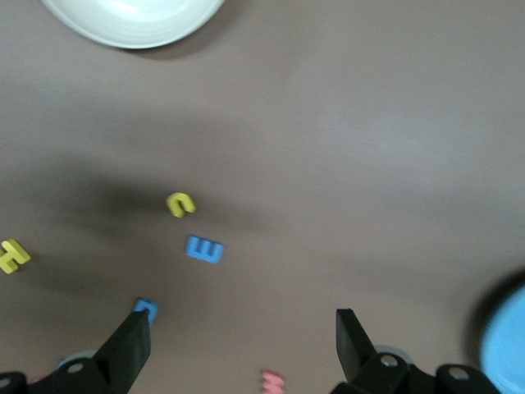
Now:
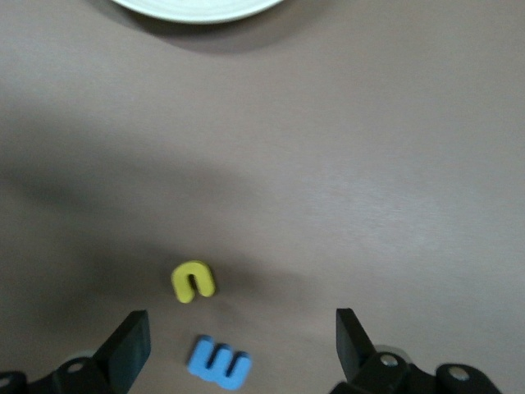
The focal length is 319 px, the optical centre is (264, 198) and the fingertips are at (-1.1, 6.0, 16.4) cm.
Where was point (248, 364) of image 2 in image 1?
[222, 248]
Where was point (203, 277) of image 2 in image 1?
[187, 202]
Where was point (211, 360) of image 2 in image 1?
[198, 248]
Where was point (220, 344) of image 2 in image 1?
[203, 238]
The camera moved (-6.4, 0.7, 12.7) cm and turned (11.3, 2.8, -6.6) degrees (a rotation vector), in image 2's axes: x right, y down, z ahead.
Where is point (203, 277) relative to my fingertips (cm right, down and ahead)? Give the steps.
Same point in image 1: (187, 202)
Lens distortion: small
Without the rotation = (187, 202) rotated by (-11.3, -2.8, 6.6) degrees = (165, 256)
Shift in x = 165 − 203 = -38 px
Pixels from centre = 165 − 264 = -99 px
Depth = (focal length × move right − pixels from centre × move ahead) / shift = (319 × (-6.4) − (-99) × 12.7) / (-38) = (-2041.6 − (-1257.3)) / (-38) = -784.3 / (-38) = 20.6 cm
Right of the camera = (x − centre x) × depth / focal length = (203 − 264) × 20.6 / 319 = -3.9 cm
Down from the camera = (y − centre y) × depth / focal length = (277 − 198) × 20.6 / 319 = 5.1 cm
Offset = (right, down, depth) − fingertips = (-3.9, 5.1, 20.6) − (-1.1, 6.0, 16.4) = (-2.8, -0.9, 4.2) cm
Between the fingers? no
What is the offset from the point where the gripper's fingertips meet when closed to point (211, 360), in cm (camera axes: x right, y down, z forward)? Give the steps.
Same point in image 1: (198, 248)
Lens distortion: small
Without the rotation = (198, 248) rotated by (-11.3, -2.8, 6.6) degrees = (168, 307)
Shift in y = 307 − 360 = -53 px
Pixels from centre = 307 − 198 = 109 px
Depth = (focal length × move down − pixels from centre × move ahead) / shift = (319 × 0.7 − 109 × 12.7) / (-53) = (223.3 − 1384.3) / (-53) = -1161 / (-53) = 21.9 cm
Right of the camera ≈ -3.7 cm
Down from the camera ≈ 11.3 cm
Offset = (right, down, depth) − fingertips = (-3.7, 11.3, 21.9) − (-1.1, 6.0, 16.4) = (-2.6, 5.3, 5.5) cm
Between the fingers? no
